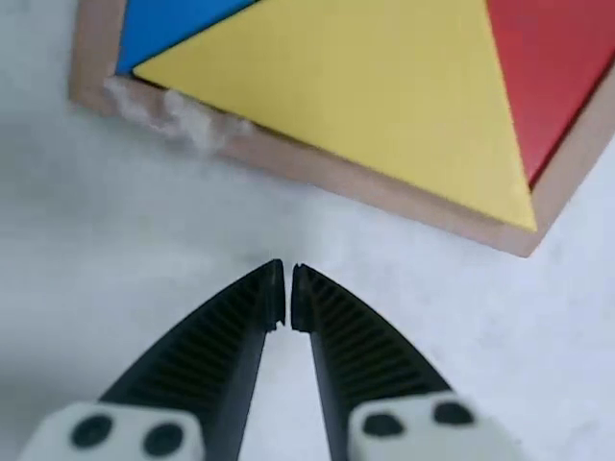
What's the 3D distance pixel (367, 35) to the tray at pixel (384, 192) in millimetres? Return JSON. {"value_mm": 41}
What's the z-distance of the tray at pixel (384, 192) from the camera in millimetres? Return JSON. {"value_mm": 123}
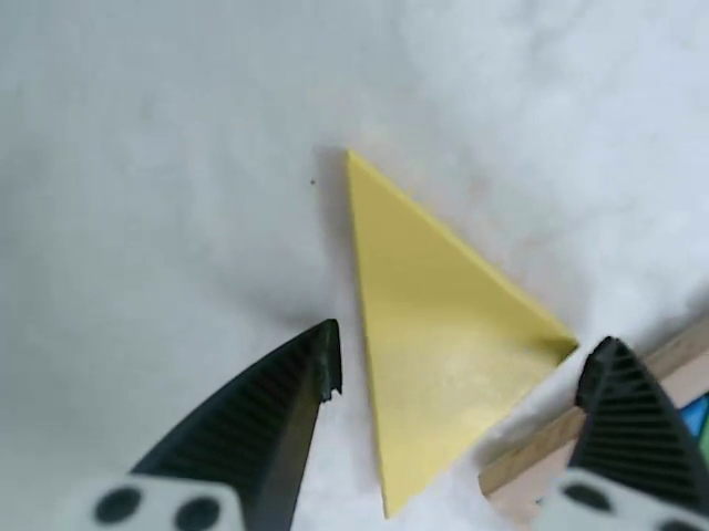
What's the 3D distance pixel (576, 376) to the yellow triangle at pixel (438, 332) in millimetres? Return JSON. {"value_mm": 41}
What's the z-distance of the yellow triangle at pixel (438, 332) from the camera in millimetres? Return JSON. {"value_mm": 125}
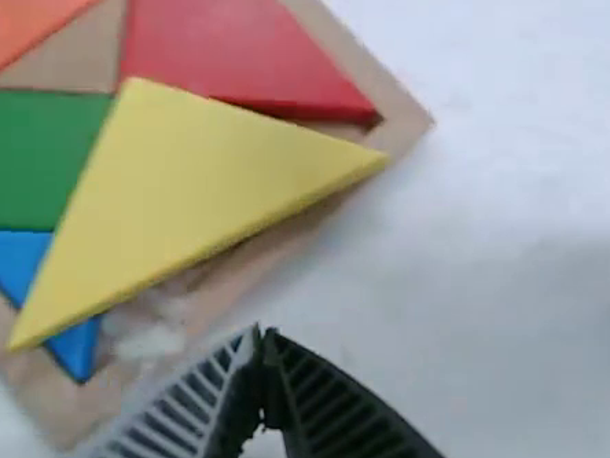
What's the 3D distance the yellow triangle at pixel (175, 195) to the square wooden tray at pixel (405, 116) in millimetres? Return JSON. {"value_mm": 65}
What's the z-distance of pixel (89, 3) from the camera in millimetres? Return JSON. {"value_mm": 170}
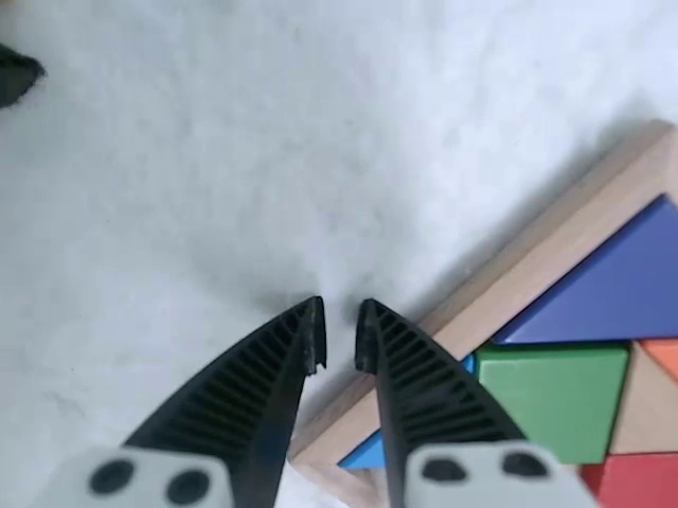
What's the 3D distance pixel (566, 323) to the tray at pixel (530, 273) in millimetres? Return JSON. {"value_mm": 15}
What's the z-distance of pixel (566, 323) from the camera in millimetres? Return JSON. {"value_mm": 110}
